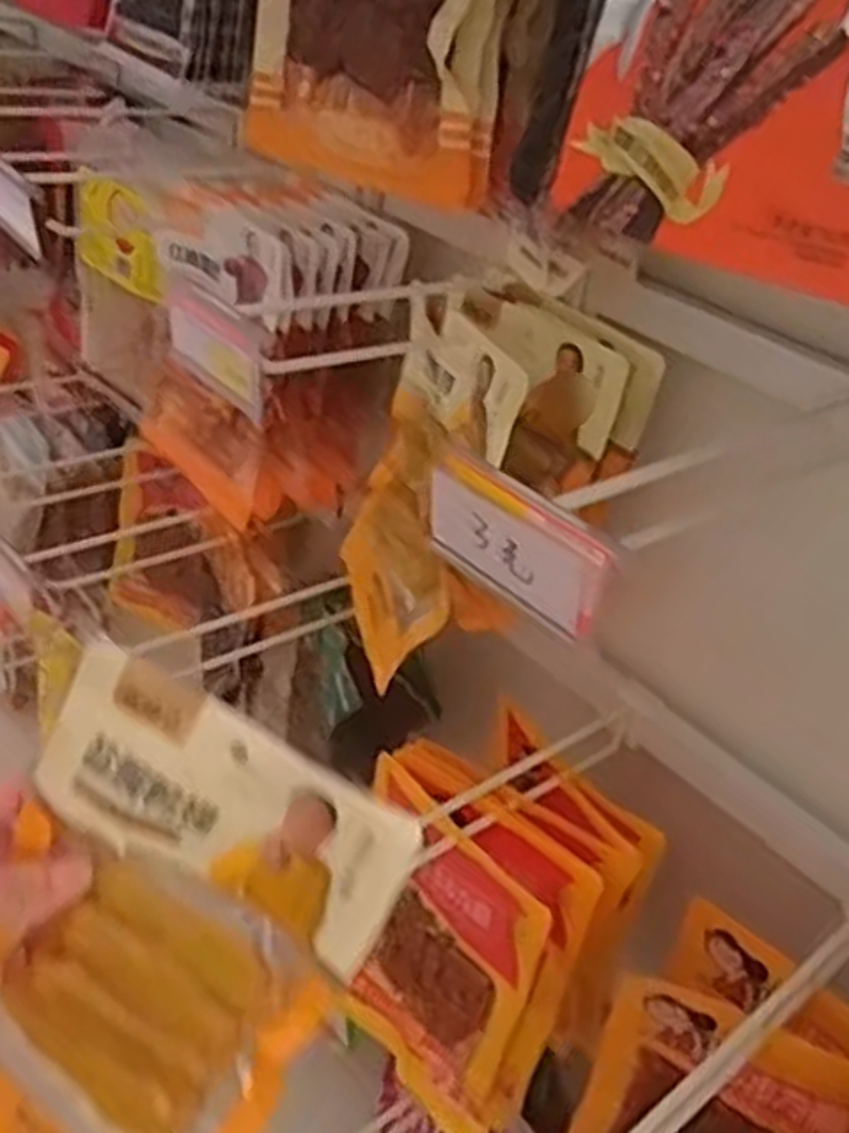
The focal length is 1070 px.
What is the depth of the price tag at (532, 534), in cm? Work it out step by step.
Edges: (430, 491), (602, 596)
Real span ≈ 7.2 cm
Span in the image = √((602 − 430)² + (596 − 491)²) = 202 px
Distance = focal length × real span / span in the image = 1070 × 7.2 / 202 = 38.1 cm
